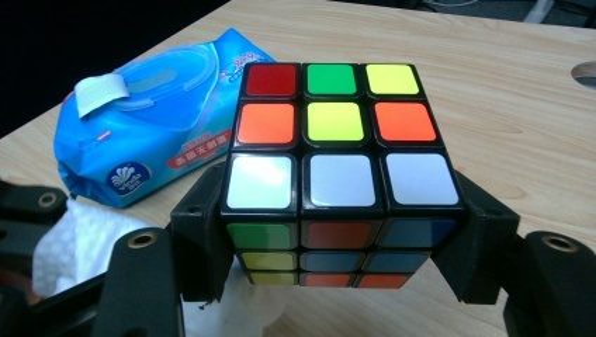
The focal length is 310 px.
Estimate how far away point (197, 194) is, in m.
0.07
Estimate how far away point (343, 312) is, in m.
0.18
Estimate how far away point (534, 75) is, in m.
0.29
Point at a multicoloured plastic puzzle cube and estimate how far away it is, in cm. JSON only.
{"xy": [336, 159], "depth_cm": 7.7}
